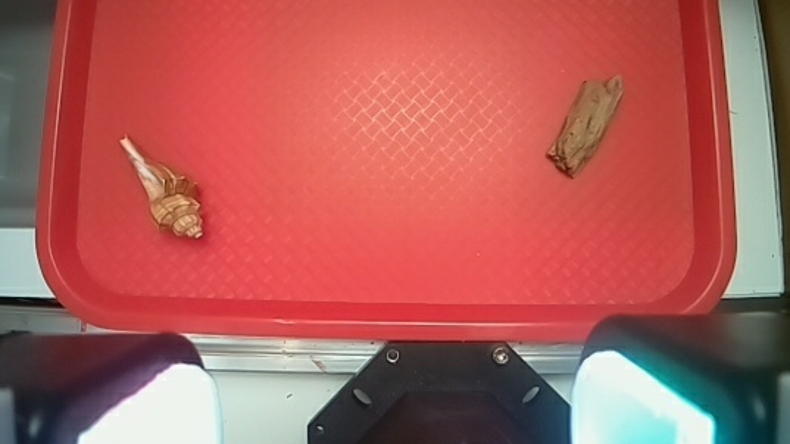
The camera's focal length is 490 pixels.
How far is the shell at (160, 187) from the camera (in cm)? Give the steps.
Physical size ≈ 2.5 cm
Opposite edges: (146, 194), (185, 177)
Size in the image = sqrt((185 - 146)^2 + (194 - 177)^2) = 43 px
Depth = focal length * physical size / size in the image = 490 * 2.5 / 43 = 28.5 cm
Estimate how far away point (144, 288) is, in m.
0.291
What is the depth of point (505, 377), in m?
0.257
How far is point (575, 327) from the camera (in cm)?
27.0
